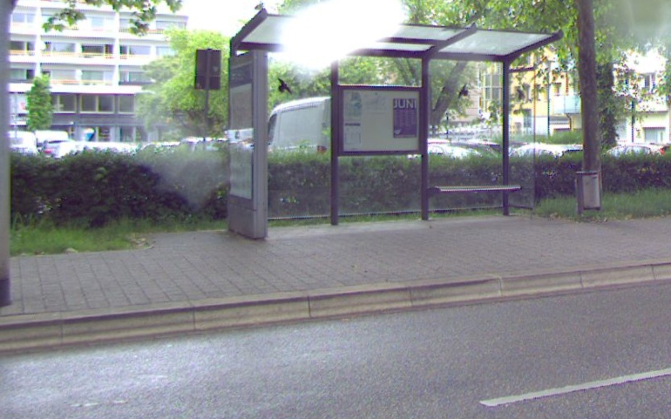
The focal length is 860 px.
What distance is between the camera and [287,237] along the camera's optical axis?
36.1ft

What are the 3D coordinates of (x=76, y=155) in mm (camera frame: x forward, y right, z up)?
(13643, -3742, 811)

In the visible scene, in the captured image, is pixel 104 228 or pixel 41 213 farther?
pixel 41 213

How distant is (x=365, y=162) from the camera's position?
17077 millimetres

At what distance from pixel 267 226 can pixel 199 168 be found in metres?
2.44

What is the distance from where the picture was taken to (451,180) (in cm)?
1611

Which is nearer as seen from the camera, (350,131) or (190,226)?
(190,226)

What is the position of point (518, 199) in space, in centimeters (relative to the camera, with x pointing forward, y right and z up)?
(1370, 295, 13)

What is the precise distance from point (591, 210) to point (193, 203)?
632cm

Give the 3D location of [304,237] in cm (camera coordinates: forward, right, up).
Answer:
(1092, -34, -32)

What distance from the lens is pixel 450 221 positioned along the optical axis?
39.6 ft

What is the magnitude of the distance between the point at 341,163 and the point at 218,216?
2835 millimetres

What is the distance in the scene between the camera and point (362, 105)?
13.2 metres

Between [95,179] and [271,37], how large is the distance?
339 cm

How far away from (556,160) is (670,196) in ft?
9.91

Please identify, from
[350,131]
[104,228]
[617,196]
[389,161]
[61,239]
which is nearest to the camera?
[61,239]

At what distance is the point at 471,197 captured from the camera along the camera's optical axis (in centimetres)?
1606

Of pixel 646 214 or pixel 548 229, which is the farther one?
pixel 646 214

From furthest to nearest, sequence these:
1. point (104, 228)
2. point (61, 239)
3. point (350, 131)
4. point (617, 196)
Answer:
point (617, 196) > point (350, 131) > point (104, 228) > point (61, 239)

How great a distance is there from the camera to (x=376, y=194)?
52.4 ft

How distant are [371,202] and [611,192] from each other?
13.9 ft

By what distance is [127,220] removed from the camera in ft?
43.2

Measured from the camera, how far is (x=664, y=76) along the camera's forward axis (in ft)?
80.8
